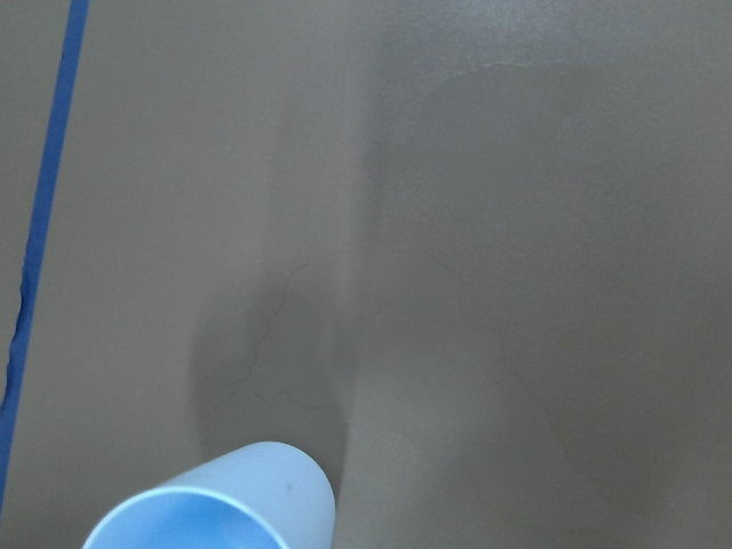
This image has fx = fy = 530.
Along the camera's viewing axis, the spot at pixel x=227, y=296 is 246 mm out.
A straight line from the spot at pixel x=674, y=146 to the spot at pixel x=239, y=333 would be 206 mm long.
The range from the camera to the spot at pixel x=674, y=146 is 221 mm.
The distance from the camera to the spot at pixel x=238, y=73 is 247 mm.
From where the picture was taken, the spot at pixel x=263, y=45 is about 245 mm away.
